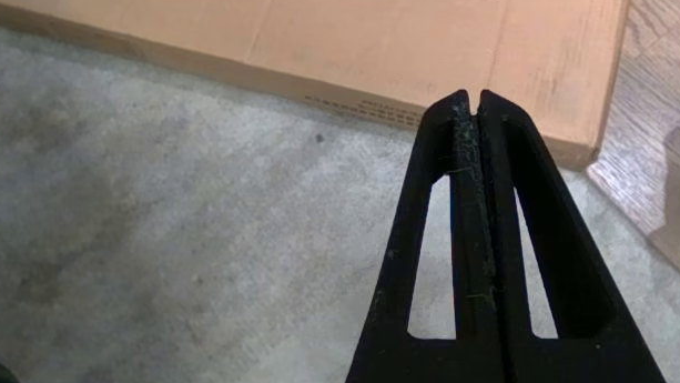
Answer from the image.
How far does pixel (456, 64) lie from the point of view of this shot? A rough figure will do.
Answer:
75 cm.
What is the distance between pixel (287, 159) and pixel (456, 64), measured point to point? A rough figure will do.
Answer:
21 cm.
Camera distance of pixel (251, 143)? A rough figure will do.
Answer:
83 cm.
